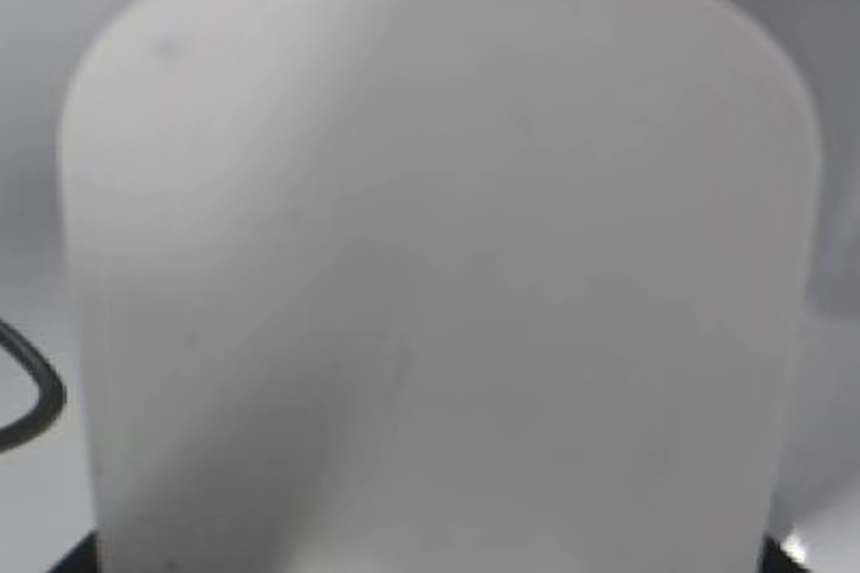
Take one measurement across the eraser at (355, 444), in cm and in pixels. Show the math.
Real span ≈ 6.3 cm
Edge pixels: (89, 444), (779, 444)
Apparent span = 779 - 89 = 690 px
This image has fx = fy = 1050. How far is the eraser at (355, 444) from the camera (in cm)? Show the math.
Depth = focal length * real span / apparent span = 1050 * 6.3 / 690 = 9.6 cm
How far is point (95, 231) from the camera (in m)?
0.091
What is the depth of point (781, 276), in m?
0.090
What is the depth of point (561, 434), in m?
0.095
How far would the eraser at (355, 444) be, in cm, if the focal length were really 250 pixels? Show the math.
Depth = focal length * real span / apparent span = 250 * 6.3 / 690 = 2.3 cm
